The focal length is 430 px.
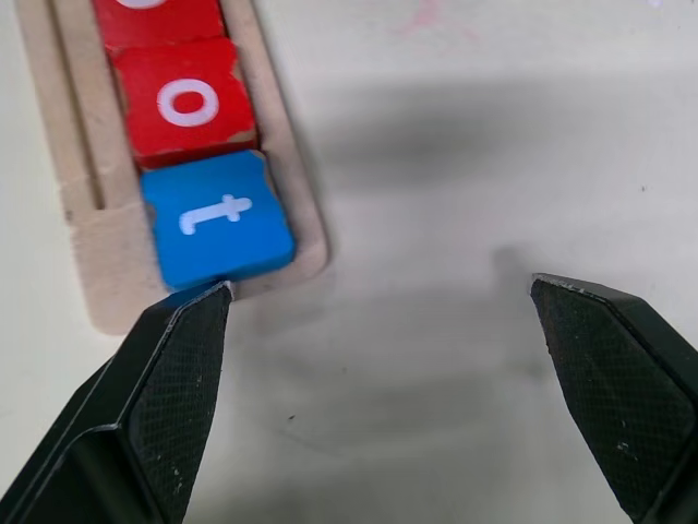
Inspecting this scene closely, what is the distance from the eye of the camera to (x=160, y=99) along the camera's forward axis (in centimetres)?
11.5

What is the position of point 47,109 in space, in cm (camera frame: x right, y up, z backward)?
(-8.3, 4.3, -11.9)

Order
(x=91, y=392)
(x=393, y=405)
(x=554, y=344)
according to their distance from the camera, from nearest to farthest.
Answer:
(x=91, y=392)
(x=554, y=344)
(x=393, y=405)

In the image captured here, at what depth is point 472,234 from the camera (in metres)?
0.13

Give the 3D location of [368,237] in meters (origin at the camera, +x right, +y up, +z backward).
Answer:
(0.007, 0.007, -0.128)

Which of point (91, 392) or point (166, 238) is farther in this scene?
point (166, 238)

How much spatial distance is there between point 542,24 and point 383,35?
0.06 m

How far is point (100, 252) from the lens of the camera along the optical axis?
4.45 inches

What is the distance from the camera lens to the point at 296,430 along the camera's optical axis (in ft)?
0.38

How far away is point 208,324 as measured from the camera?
0.283 ft

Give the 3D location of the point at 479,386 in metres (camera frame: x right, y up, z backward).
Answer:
(0.039, -0.036, -0.123)

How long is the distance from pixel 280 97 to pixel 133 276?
0.07m

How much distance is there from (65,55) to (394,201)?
10.3 cm

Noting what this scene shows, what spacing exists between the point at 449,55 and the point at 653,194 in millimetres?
86

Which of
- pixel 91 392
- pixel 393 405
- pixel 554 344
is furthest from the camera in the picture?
pixel 393 405

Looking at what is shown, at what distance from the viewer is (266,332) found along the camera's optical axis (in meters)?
0.12

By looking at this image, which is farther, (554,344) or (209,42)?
(209,42)

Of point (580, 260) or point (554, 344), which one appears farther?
point (580, 260)

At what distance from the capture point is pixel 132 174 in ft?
0.38

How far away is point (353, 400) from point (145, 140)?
0.292 feet

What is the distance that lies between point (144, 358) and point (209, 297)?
24 mm

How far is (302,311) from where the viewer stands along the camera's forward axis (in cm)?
12.0

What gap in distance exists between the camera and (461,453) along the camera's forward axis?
0.388ft
